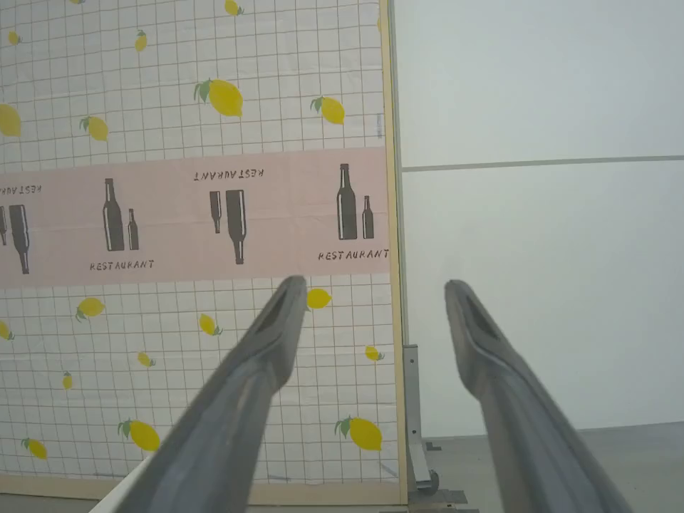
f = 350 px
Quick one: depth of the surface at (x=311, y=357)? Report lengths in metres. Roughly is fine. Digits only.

0.88

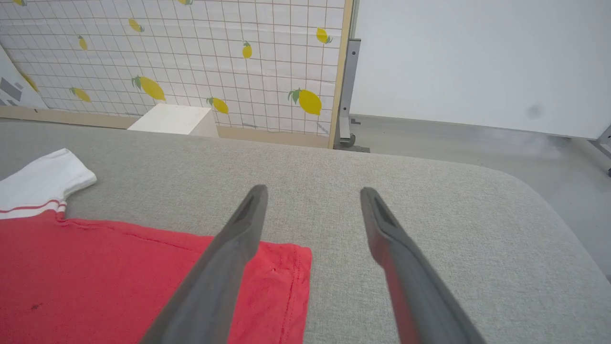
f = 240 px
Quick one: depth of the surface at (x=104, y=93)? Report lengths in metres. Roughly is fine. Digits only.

0.90

